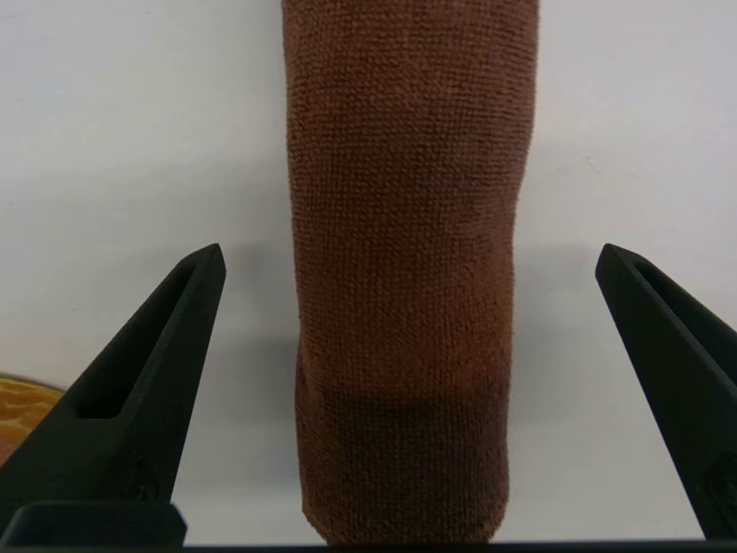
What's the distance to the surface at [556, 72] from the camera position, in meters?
0.154 meters
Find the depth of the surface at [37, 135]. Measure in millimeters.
157 millimeters
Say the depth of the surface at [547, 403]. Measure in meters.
0.175 meters
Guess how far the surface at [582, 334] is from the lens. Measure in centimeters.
17.1 centimeters
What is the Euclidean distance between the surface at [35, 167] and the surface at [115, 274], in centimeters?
4.2 centimeters
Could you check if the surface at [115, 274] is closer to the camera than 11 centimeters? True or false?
False
